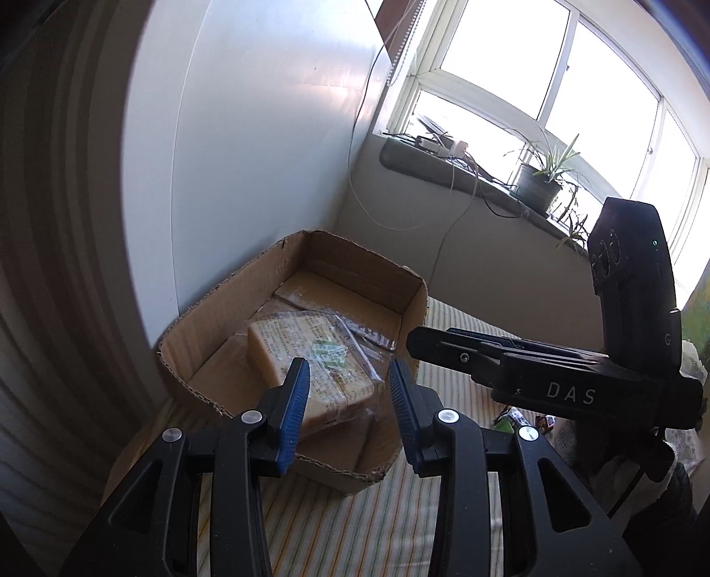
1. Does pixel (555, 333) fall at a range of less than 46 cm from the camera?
nope
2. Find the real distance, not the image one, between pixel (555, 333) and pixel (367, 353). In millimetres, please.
861 mm
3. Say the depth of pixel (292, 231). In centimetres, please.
39.7 cm
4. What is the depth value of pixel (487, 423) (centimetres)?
25.7 cm
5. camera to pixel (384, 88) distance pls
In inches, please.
20.9 in
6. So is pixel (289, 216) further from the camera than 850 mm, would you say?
nope
